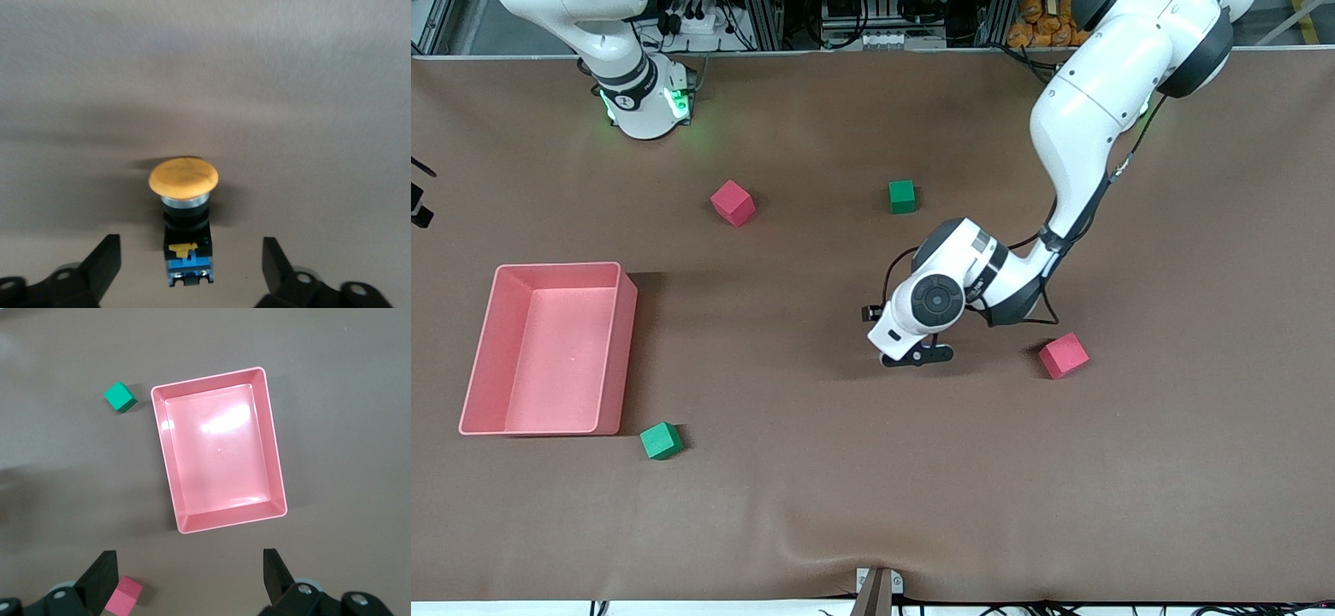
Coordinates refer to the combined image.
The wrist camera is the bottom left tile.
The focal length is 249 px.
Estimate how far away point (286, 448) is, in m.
0.618
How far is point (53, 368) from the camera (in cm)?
60.5
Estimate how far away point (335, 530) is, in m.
0.636
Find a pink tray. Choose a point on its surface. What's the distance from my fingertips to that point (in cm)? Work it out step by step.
Where the fingertips would meet: at (190, 553), depth: about 16.4 cm
Pink tray: at (273, 455), depth: about 55.0 cm
Ahead = object depth - fingertip depth = 55.0 - 16.4 = 38.6 cm
Right of the fingertips: about 15.7 cm
Down from the fingertips: about -7.6 cm
Distance = sqrt(ahead^2 + right^2 + down^2) = sqrt(38.6^2 + 15.7^2 + (-7.6)^2) = 42.4 cm
